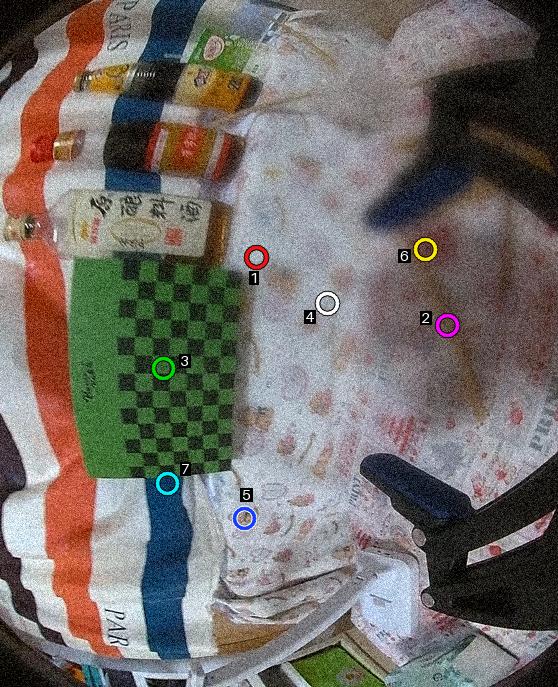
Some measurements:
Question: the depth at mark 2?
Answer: 7.2 inches.

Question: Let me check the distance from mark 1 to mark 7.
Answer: 10.4 inches.

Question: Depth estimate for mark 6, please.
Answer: 8.0 inches.

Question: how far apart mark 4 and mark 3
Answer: 6.5 inches.

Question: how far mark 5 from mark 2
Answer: 11.3 inches.

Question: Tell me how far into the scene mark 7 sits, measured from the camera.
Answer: 10.0 inches.

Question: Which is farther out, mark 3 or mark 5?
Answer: Mark 5.

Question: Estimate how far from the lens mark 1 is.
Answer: 8.7 inches.

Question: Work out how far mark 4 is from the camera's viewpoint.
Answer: 10.3 inches.

